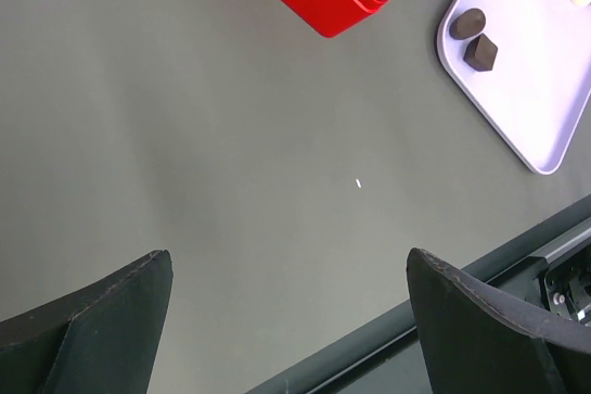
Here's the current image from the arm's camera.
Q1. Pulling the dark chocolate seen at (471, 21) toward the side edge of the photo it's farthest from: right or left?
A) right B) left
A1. B

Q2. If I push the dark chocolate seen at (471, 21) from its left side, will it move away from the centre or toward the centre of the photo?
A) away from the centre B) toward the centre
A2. A

